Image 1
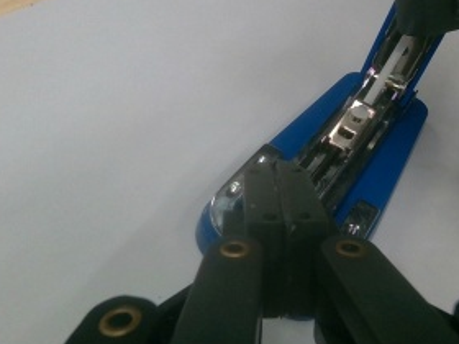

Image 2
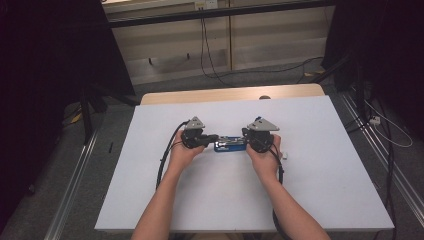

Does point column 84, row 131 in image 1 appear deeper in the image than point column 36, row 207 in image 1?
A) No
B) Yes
B
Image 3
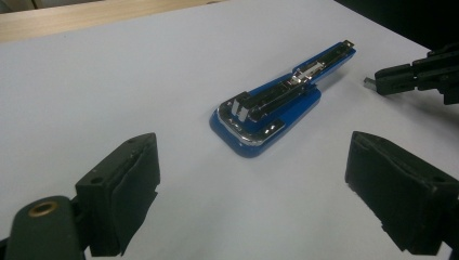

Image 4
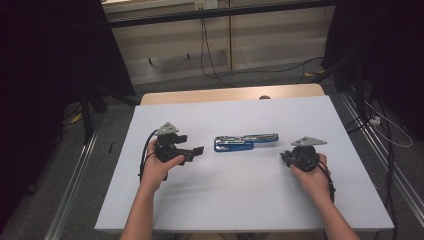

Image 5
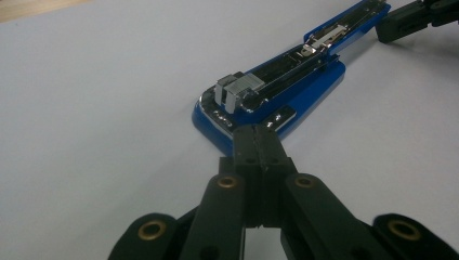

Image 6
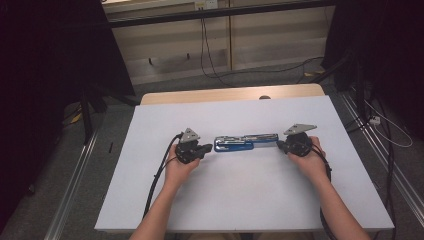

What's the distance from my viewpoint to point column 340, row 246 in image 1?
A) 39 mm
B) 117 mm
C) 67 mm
C
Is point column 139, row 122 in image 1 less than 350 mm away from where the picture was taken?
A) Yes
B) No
A
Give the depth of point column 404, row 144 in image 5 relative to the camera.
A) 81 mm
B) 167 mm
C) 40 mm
B
